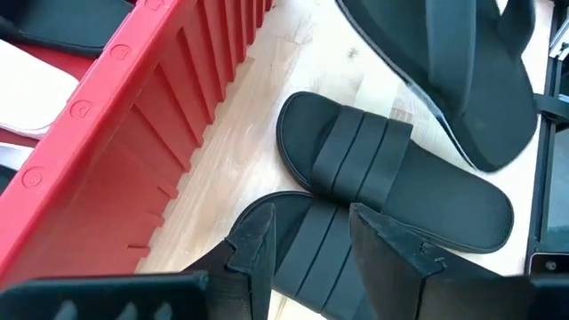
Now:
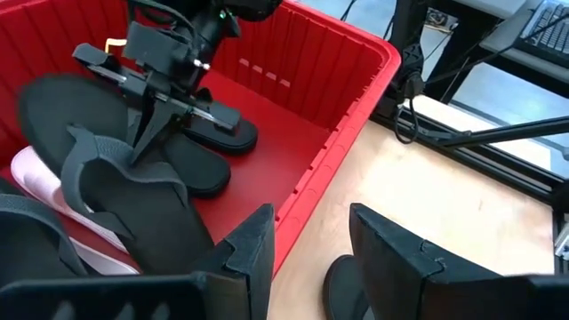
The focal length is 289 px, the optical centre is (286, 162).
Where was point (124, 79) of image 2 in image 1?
out of view
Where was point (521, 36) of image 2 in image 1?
out of view
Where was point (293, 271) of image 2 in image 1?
[242, 124]
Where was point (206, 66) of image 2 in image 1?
out of view
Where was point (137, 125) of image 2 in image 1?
out of view
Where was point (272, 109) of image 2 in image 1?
out of view
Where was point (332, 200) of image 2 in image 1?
[282, 38]
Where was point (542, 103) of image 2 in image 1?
out of view
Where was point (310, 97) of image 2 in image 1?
out of view
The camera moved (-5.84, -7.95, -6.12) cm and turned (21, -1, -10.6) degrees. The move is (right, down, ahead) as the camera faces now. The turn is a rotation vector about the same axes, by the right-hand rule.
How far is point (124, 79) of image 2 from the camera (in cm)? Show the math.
In image 1: out of view, so can't triangulate
Estimated depth ≈ 30.5 cm
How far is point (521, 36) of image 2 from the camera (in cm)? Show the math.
In image 1: out of view, so can't triangulate
Estimated depth ≈ 88.0 cm
